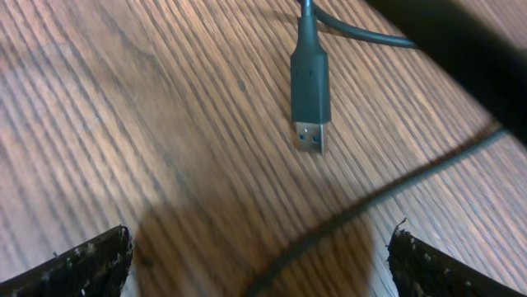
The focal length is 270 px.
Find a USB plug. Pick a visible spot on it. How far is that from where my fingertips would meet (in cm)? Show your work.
Where the fingertips would meet: at (261, 243), depth ≈ 9.5 cm
USB plug: at (310, 73), depth ≈ 10.5 cm
Ahead = object depth − fingertip depth = 10.5 − 9.5 = 1.0 cm
Right of the fingertips ≈ 1.9 cm
Down from the fingertips ≈ -6.3 cm
Distance = √(ahead² + right² + down²) = √(1.0² + 1.9² + (-6.3)²) = 6.7 cm
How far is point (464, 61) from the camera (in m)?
0.13
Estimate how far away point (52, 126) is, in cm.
10.8
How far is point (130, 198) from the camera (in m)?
0.11
